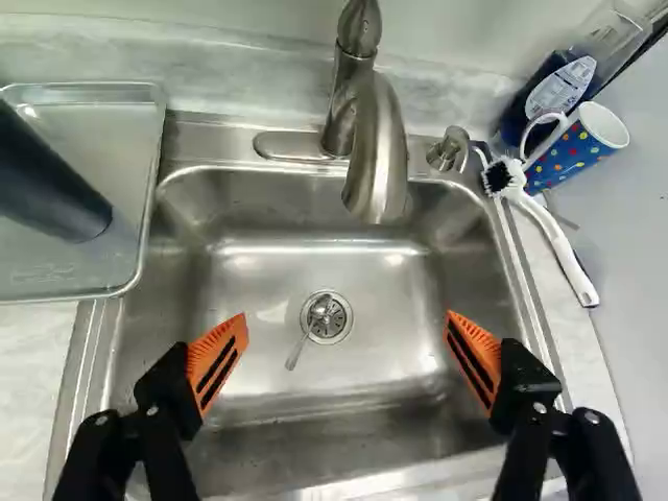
Query: How far into the scene is the spot at pixel (443, 257), counting from the camera? A rough figure will do.
Result: 0.55 m.
Query: Looking at this photo, what's the depth of the spot at pixel (67, 95)? A rough figure will do.
Result: 0.35 m.
Query: Camera distance of the spot at pixel (346, 257)? A rough figure will do.
Result: 0.58 m.
Query: distance camera the spot at pixel (467, 97)
A rough figure will do.
Result: 0.43 m.
Query: So how far away from us is the spot at pixel (252, 460) in this picture? A rough figure will do.
Result: 0.32 m.
Query: Depth of the spot at pixel (328, 15) from the viewer? A rough figure will do.
Result: 0.33 m.
Query: If I'm looking through this camera, how far away is the spot at pixel (505, 138)? A rough figure will do.
Result: 0.47 m.
